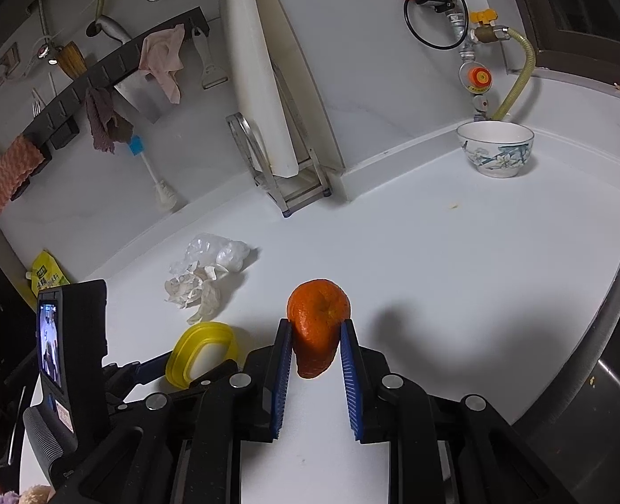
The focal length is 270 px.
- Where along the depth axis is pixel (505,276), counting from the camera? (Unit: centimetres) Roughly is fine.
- Close to 19 centimetres.
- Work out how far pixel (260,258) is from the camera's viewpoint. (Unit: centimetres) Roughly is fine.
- Its depth is about 34 centimetres.
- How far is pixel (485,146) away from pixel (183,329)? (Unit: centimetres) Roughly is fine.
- Estimated: 42 centimetres.
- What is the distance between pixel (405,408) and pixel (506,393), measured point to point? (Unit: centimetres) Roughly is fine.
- Just about 12 centimetres.
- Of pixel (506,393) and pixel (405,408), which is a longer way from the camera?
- Pixel (506,393).
